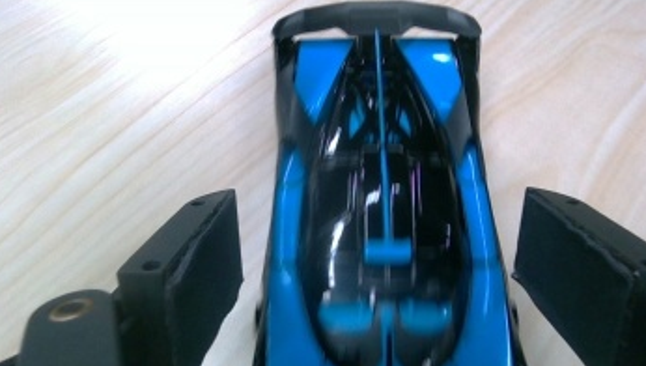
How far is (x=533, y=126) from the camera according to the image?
6.03 inches

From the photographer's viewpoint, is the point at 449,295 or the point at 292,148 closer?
the point at 449,295

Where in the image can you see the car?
[383, 133]

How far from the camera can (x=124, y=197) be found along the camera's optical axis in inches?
5.76

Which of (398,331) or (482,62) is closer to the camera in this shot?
(398,331)

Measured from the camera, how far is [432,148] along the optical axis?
0.374 ft

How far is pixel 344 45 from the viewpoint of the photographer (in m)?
0.135

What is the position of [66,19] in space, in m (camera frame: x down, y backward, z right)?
(-0.074, -0.189, -0.117)

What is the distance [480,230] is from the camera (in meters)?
0.109

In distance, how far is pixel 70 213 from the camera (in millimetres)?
144

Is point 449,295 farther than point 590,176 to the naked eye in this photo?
No

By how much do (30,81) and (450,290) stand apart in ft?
0.601

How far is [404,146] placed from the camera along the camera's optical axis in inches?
4.46

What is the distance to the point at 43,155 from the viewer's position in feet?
0.510

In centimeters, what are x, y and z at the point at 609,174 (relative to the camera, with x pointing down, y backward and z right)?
(-0.3, -14.2, 10.5)

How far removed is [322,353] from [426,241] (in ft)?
0.124

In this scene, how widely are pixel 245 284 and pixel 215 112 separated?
7.0 cm
